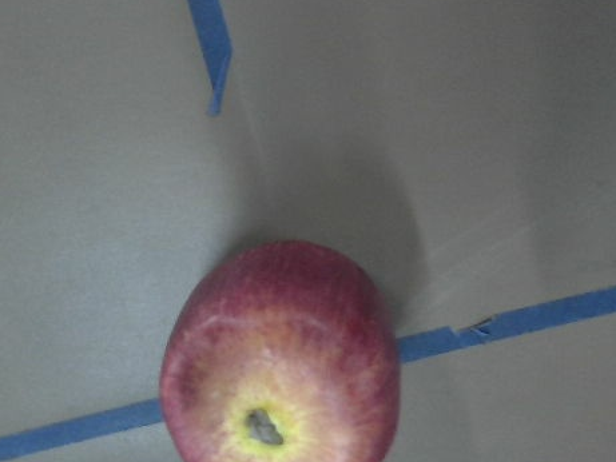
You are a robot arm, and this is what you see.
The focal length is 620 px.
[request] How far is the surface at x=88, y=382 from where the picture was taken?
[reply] The camera is 22.7 cm from the surface at x=88, y=382.
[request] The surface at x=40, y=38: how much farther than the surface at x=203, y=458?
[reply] It's 3.6 cm deeper.
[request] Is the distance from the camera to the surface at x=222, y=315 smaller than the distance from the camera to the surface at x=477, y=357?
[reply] Yep
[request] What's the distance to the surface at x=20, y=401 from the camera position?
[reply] It's about 22.8 cm away.
